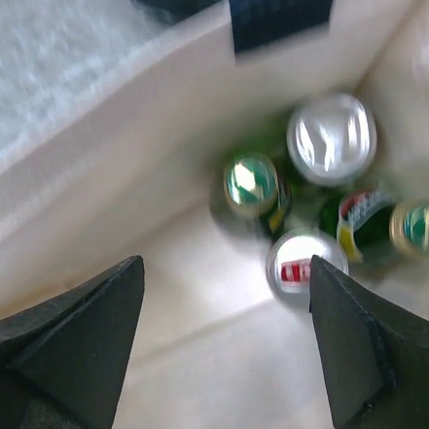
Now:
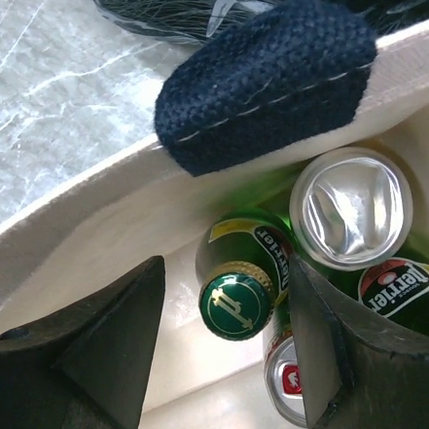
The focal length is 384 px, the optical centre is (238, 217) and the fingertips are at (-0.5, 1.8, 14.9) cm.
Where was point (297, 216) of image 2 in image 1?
[292, 145]
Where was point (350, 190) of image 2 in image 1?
[331, 124]
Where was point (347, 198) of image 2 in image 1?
[329, 130]
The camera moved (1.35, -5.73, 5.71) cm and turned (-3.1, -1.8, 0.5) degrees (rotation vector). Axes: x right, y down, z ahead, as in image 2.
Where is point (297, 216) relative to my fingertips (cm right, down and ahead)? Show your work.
Same point in image 1: (292, 145)
Lens distortion: small
With the camera's turn undone = (292, 145) rotated by (3.1, 1.8, -0.5) degrees = (304, 122)
Disparity in y = 122 − 216 = -94 px
Pixels from centre = 122 − 217 = -95 px
Depth = (focal length × move down − pixels from centre × move ahead) / disparity = (384 × (-5.73) − (-95) × 5.71) / (-94) = (-2200.32 − (-542.45)) / (-94) = -1657.87 / (-94) = 17.6 cm
Right of the camera = (x − centre x) × depth / focal length = (297 − 238) × 17.6 / 384 = 2.7 cm
Down from the camera = (y − centre y) × depth / focal length = (216 − 217) × 17.6 / 384 = 0.0 cm
From the fingertips = (right, down, depth) − fingertips = (2.7, 0.0, 17.6) − (-0.5, 1.8, 14.9) = (3.2, -1.8, 2.7) cm
Between the fingers? no
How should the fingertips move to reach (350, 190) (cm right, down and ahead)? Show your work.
Same point in image 1: (331, 124)
Lens distortion: small
With the camera's turn undone = (331, 124) rotated by (3.1, 1.8, -0.5) degrees = (344, 100)
Disparity in y = 100 − 190 = -90 px
Pixels from centre = 100 − 217 = -117 px
Depth = (focal length × move down − pixels from centre × move ahead) / disparity = (384 × (-5.73) − (-117) × 5.71) / (-90) = (-2200.32 − (-668.07)) / (-90) = -1532.25 / (-90) = 17.0 cm
Right of the camera = (x − centre x) × depth / focal length = (350 − 238) × 17.0 / 384 = 5.0 cm
Down from the camera = (y − centre y) × depth / focal length = (190 − 217) × 17.0 / 384 = -1.2 cm
From the fingertips = (right, down, depth) − fingertips = (5.0, -1.2, 17.0) − (-0.5, 1.8, 14.9) = (5.5, -3.0, 2.1) cm
Between the fingers? no
